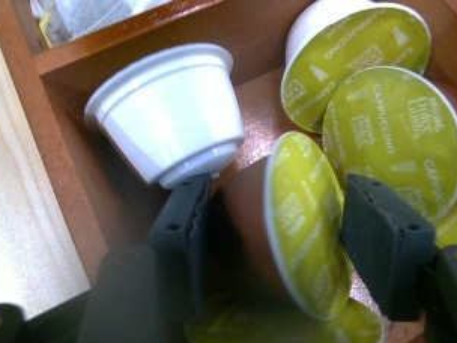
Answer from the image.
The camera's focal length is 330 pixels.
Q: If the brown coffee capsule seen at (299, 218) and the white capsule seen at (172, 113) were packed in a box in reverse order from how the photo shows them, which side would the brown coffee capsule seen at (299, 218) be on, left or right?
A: left
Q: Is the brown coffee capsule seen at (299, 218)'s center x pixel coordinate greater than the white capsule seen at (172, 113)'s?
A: yes
